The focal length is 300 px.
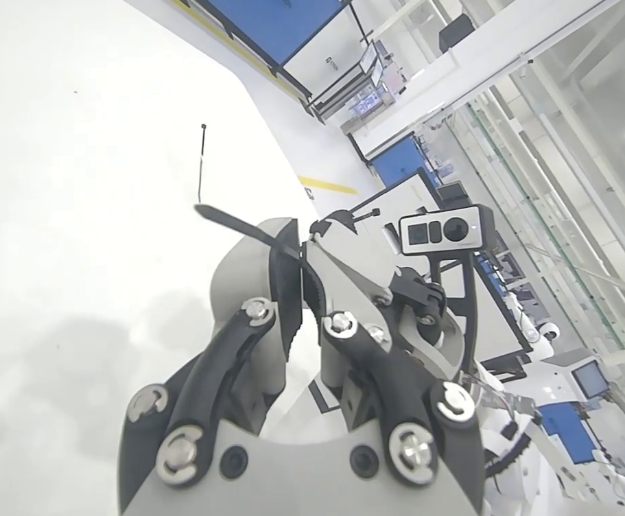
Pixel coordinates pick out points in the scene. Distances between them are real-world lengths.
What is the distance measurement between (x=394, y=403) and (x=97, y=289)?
0.715 ft

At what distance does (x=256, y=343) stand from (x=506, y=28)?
3.132 meters

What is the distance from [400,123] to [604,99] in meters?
2.114

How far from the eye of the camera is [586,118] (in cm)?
329.3

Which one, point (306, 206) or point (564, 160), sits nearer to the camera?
point (306, 206)

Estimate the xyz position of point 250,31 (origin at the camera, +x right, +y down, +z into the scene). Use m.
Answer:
(-0.432, -1.584, 1.930)

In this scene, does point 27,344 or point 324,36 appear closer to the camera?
point 27,344

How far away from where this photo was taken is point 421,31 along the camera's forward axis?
345.2 centimetres

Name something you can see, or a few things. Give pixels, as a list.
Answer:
- zip tie (221,217)

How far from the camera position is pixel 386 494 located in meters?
0.060

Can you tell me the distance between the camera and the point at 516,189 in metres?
3.885

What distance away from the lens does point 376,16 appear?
11.181 feet

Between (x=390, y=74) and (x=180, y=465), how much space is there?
3447 millimetres

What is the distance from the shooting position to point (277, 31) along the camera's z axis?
2017 millimetres

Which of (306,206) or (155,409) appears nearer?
(155,409)

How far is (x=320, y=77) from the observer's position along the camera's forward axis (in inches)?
109.38

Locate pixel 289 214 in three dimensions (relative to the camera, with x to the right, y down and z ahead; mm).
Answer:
(-39, -75, 497)

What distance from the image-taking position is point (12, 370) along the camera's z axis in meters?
0.158
